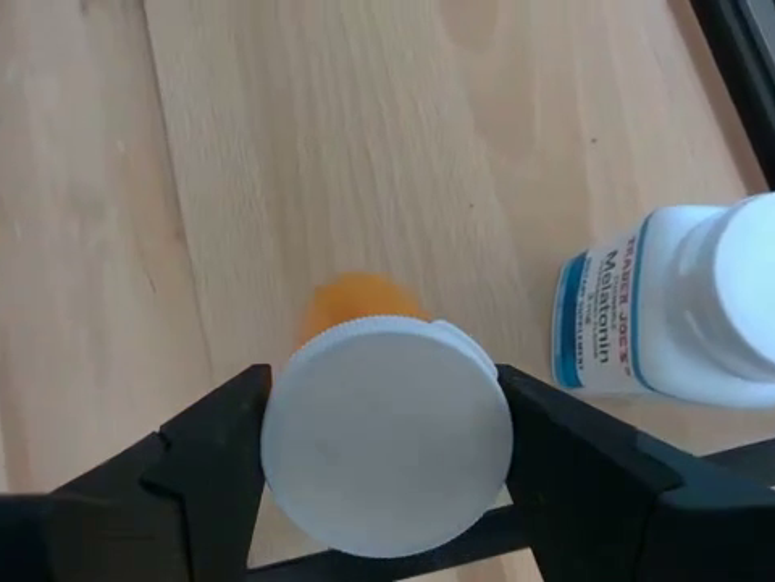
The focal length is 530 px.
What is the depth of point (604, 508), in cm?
6.7
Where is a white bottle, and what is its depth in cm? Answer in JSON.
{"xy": [704, 309], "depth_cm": 11.0}
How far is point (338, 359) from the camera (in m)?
0.085
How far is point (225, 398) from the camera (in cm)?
8.7
